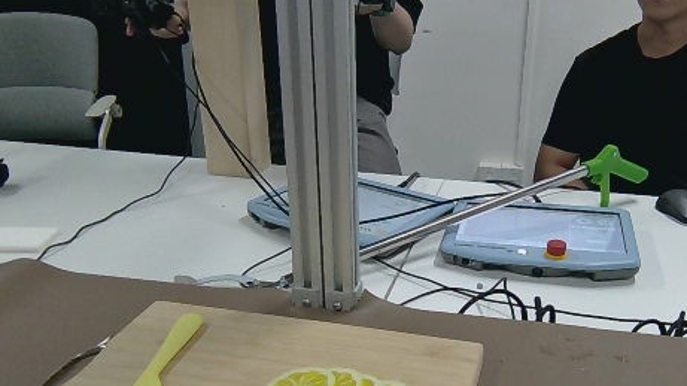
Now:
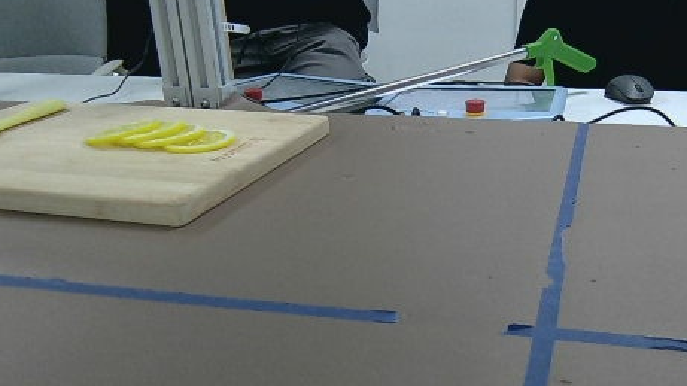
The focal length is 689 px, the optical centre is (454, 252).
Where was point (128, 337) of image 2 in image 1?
out of view
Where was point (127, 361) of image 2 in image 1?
out of view
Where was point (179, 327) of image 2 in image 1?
out of view
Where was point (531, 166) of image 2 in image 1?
out of view
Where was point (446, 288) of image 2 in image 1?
out of view
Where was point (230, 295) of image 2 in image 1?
out of view
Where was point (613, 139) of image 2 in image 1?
out of view
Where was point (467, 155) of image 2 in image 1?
out of view
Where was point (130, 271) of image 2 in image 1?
out of view
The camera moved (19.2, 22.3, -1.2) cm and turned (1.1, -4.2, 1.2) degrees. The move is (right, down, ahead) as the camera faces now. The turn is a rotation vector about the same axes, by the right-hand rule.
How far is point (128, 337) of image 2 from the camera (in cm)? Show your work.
In image 1: out of view, so can't triangulate
Estimated depth ≈ 32.1 cm
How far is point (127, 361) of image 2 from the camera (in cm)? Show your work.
In image 1: out of view, so can't triangulate
Estimated depth ≈ 30.2 cm
